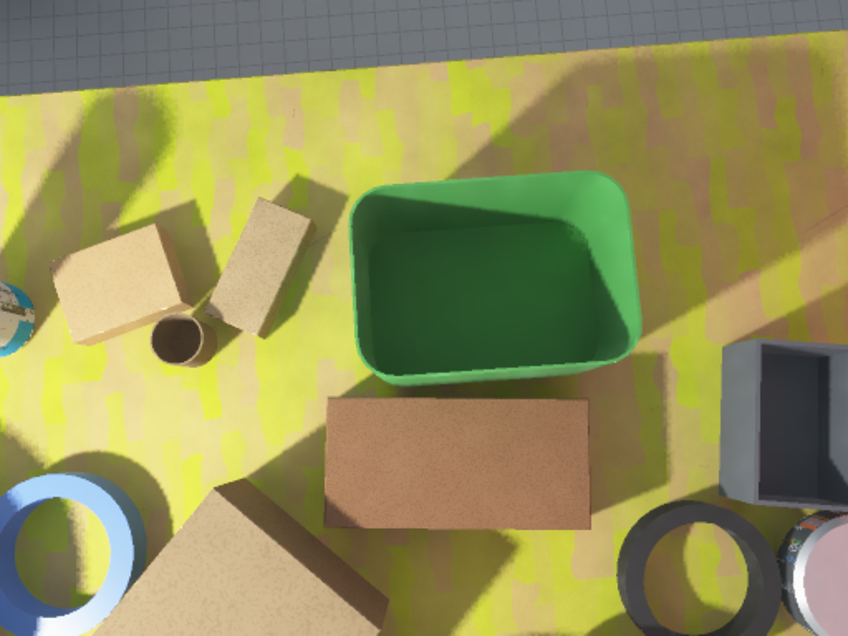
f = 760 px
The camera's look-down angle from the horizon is 83 degrees.
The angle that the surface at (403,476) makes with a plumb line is 90 degrees.
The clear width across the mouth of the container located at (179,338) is 1.3 inches.
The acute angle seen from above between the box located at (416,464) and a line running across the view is 0 degrees.
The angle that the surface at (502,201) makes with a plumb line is 0 degrees.
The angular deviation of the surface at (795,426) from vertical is 90 degrees.
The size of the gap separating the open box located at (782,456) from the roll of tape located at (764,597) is 0.3 inches.
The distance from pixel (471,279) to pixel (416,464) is 5.4 inches.
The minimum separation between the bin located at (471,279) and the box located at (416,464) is 0.3 inches.
